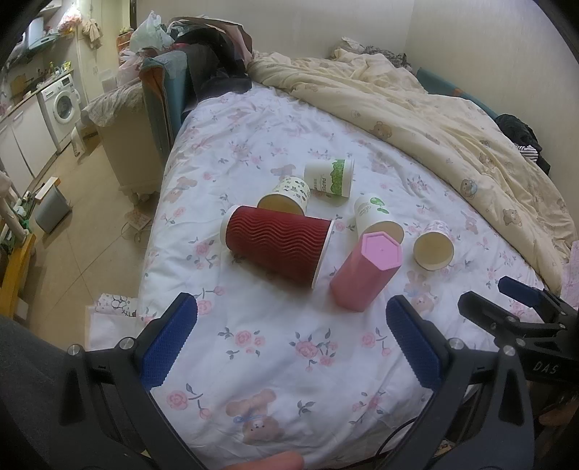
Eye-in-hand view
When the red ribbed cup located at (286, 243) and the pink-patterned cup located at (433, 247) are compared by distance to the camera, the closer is the red ribbed cup.
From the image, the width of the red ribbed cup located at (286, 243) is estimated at 6.9 centimeters.
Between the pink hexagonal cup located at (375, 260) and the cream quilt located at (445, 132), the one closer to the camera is the pink hexagonal cup.
